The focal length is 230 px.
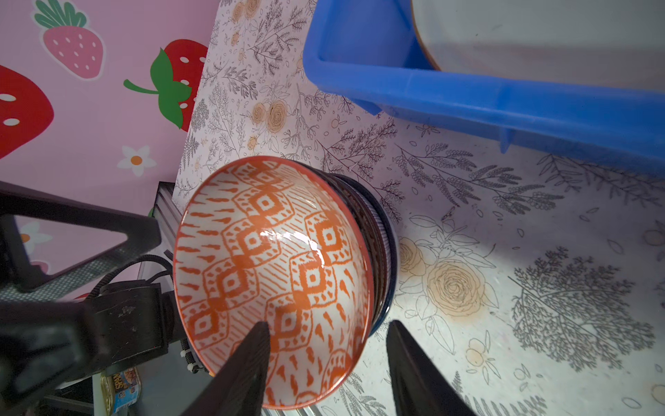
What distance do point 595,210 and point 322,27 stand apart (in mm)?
181

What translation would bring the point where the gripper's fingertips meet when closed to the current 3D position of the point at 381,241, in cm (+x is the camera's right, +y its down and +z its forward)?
(3.0, -3.0, 3.6)

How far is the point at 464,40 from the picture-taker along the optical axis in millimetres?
140

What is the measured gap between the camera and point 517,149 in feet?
0.50

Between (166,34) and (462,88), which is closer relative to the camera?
(462,88)

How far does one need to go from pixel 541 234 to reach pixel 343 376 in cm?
14.3

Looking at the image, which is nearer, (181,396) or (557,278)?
(557,278)

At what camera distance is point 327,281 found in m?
0.15

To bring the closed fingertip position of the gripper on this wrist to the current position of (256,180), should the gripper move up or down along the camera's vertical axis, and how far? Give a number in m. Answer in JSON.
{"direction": "up", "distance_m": 0.063}

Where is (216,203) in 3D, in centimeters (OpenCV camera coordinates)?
(-7.2, 0.1, 15.0)

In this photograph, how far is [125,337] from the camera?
0.815 ft

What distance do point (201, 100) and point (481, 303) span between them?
1.624 ft

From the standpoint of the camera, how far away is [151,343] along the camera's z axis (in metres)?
0.27

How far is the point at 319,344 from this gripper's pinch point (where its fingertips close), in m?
0.05

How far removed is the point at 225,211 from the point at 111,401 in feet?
2.14

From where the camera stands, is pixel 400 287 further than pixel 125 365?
No

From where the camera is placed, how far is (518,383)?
148 mm

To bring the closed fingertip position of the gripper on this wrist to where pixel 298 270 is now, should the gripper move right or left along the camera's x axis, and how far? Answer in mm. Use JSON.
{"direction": "left", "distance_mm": 20}

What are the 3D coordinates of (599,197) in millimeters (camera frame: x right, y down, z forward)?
(152, -2, 131)

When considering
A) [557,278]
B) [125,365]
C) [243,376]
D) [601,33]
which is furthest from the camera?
[125,365]

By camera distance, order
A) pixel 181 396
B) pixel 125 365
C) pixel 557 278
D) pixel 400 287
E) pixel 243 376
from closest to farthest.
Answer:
1. pixel 243 376
2. pixel 557 278
3. pixel 400 287
4. pixel 125 365
5. pixel 181 396

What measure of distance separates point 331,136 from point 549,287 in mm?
202

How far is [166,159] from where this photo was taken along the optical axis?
516 millimetres

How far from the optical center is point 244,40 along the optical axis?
0.35 m

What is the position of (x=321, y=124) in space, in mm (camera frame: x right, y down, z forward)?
(-7, -80, 255)

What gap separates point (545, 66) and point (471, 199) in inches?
3.16

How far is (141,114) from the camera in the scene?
0.45 m
